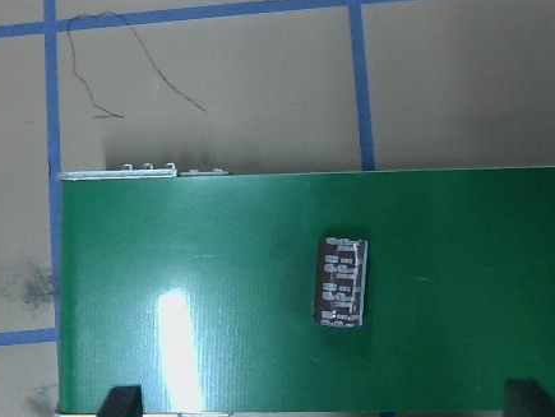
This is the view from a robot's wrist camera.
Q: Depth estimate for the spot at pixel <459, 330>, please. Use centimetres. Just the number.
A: 37.6
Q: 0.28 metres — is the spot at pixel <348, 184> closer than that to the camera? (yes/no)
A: No
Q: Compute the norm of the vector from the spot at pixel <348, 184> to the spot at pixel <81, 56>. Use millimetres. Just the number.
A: 241
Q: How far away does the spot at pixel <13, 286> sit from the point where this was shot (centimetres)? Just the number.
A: 45.8
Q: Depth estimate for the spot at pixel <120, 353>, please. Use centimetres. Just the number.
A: 38.2
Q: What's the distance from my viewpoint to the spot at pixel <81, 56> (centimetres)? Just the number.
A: 46.1
